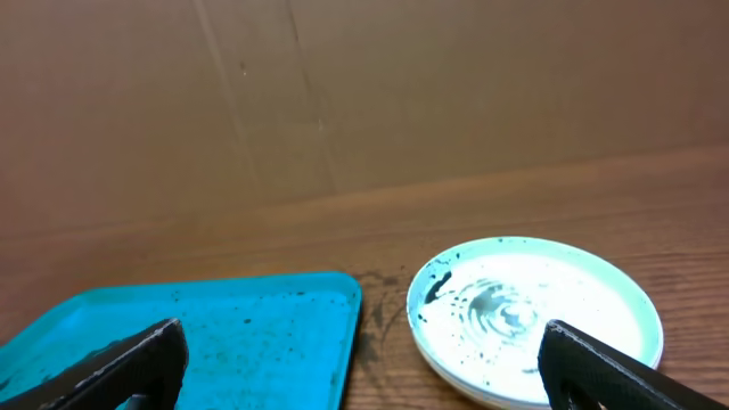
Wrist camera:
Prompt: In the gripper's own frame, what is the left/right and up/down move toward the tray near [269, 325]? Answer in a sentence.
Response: Shift 95 millimeters to the left and 197 millimeters down.

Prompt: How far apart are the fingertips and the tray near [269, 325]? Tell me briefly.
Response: 308 millimeters in a straight line.

